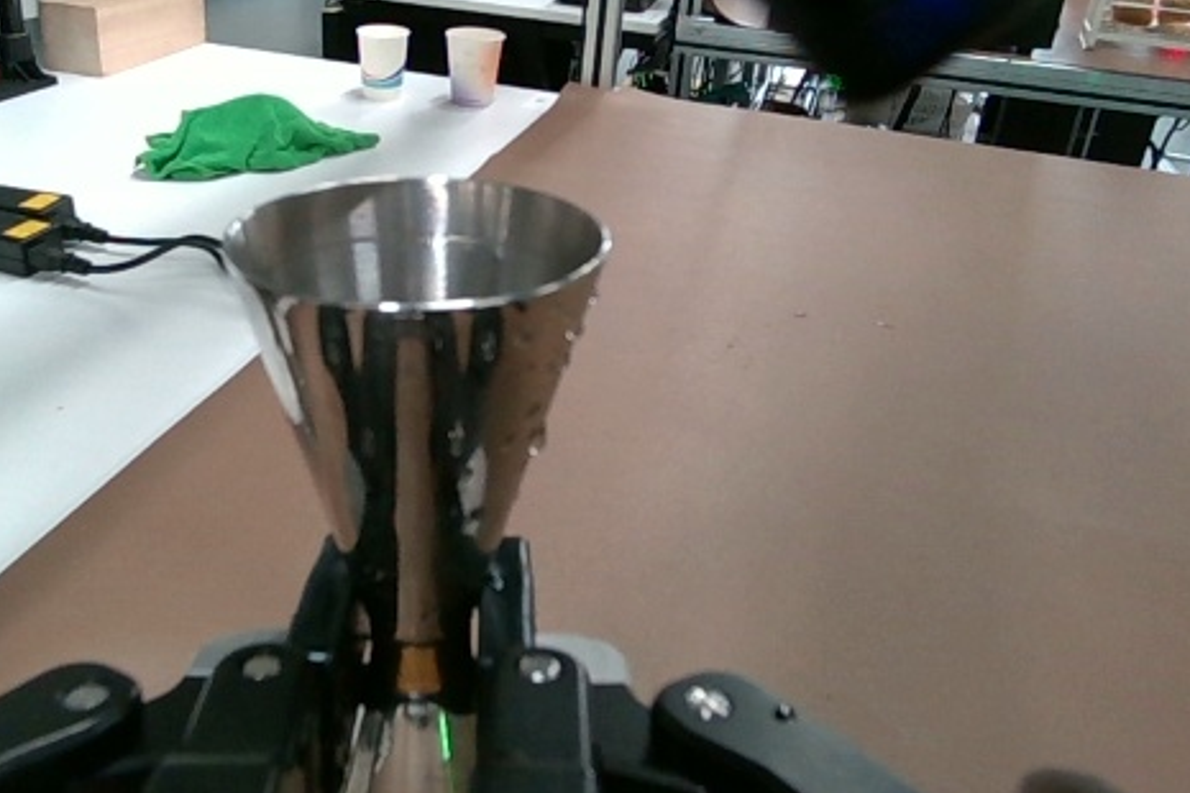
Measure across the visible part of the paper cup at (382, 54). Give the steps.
Physical size ≈ 9.4 cm
Edges: (382, 24), (382, 98)
Size in pixels = 98 - 24 = 74 px
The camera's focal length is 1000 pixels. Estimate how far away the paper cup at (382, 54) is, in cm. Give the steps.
Distance from the camera = focal length * physical size / size in pixels = 1000 * 9.4 / 74 = 127.0 cm
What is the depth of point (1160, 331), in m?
0.76
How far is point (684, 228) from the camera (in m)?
0.90
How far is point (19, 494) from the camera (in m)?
0.53
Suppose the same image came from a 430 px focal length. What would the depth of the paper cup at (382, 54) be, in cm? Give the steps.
Distance from the camera = focal length * physical size / size in pixels = 430 * 9.4 / 74 = 54.6 cm
